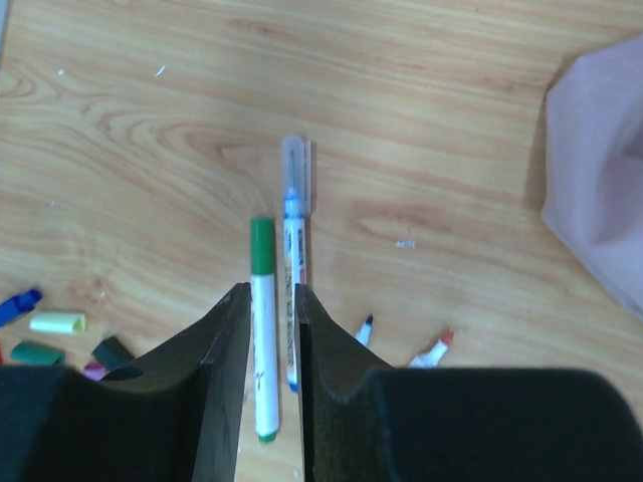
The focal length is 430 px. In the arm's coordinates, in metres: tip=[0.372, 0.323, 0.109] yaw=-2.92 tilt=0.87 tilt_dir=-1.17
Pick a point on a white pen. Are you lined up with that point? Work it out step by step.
White pen: at (294, 145)
Going straight down, the gripper lands at: (310, 272)
Error right in the picture ~ -0.008 m
Error up in the picture ~ 0.067 m
Picture right, in the arm's axes = (cos(yaw), sin(yaw)) = (cos(-2.92), sin(-2.92)) = (-0.976, -0.220)
Picture up, in the arm's axes = (-sin(yaw), cos(yaw)) = (0.220, -0.976)
Move = error right * picture right + error up * picture up = -0.008 * (-0.976, -0.220) + 0.067 * (0.220, -0.976) = (0.023, -0.064) m
Target = tip + move = (0.372, 0.323) + (0.023, -0.064) = (0.395, 0.259) m
Length of the move = sqrt(0.023**2 + (-0.064)**2) = 0.068 m
Lined up (within 0.02 m)? 0.068 >= 0.02, so no
